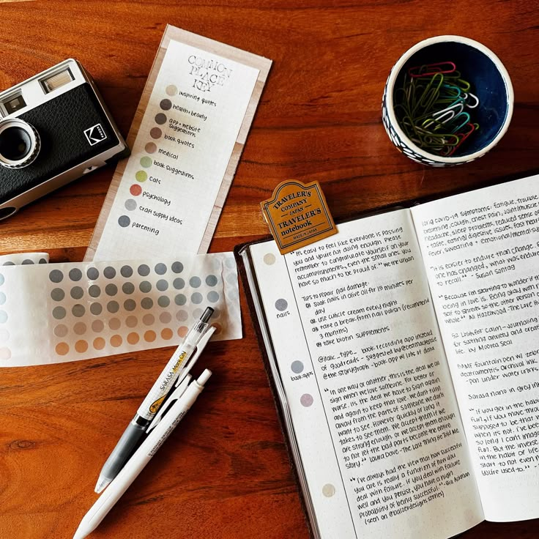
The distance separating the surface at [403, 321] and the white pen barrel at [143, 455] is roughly 7.4 inches.
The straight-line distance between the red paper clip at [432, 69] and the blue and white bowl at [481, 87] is 1.3 inches.
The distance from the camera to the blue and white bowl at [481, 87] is 19.3 inches.
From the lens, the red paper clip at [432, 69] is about 19.5 inches away.
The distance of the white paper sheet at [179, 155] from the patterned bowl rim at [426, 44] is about 6.9 inches.
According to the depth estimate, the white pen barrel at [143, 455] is 19.7 inches from the camera.
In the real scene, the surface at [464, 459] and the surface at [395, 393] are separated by 2.4 inches, point to point.
